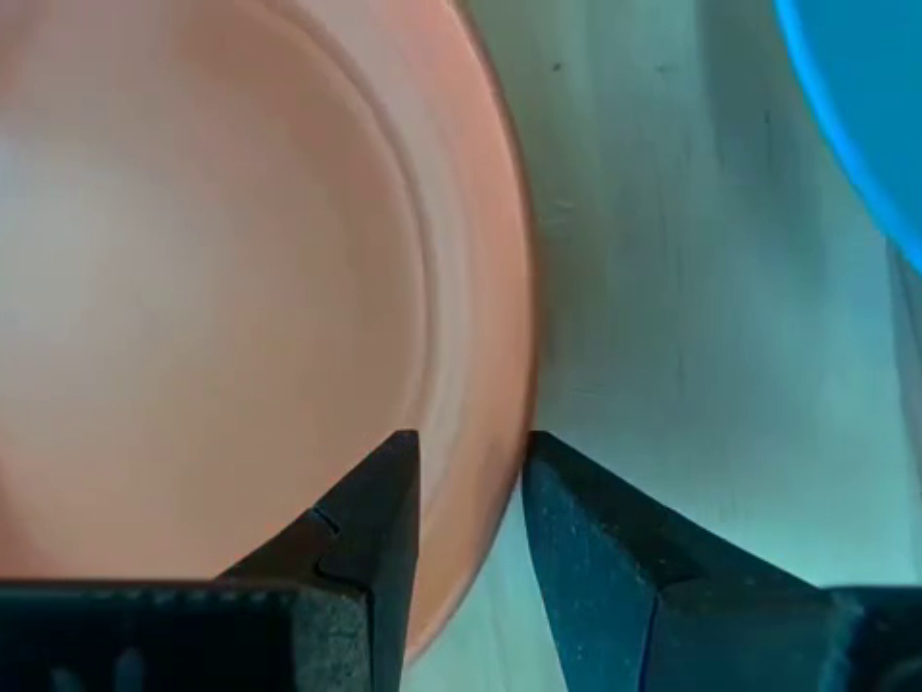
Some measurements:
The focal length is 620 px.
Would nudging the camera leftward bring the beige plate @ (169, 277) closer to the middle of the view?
Yes
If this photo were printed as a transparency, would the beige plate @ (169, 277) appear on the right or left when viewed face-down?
Right
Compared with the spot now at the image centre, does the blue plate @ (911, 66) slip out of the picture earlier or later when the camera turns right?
Later
